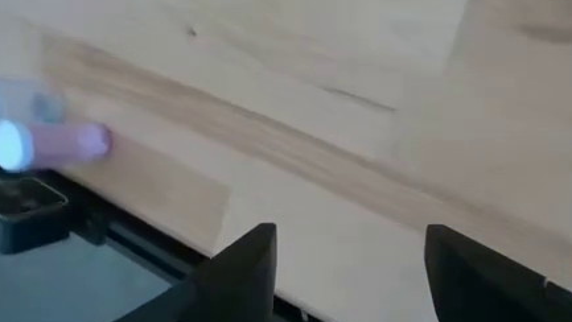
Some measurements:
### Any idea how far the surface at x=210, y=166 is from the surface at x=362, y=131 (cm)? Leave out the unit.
9.7

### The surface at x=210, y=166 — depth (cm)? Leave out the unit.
26.2

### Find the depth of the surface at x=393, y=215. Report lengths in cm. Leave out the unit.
21.5

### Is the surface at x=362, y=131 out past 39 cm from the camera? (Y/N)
N

